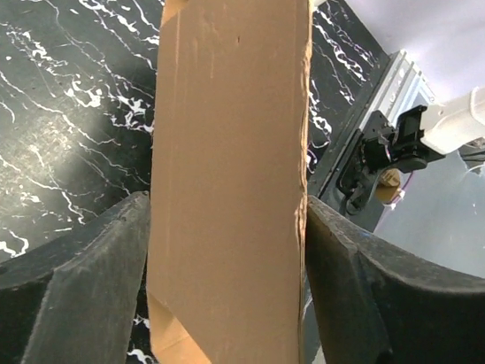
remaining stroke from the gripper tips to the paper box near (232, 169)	20 mm
